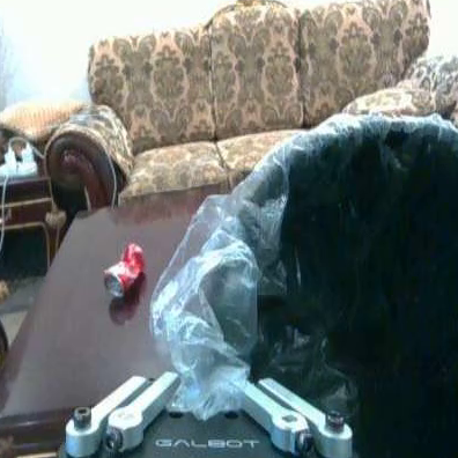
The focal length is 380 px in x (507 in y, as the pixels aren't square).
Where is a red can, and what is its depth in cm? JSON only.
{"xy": [123, 273], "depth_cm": 86.0}
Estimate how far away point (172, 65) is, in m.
2.169
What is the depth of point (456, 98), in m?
1.723
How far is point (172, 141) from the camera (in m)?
2.207
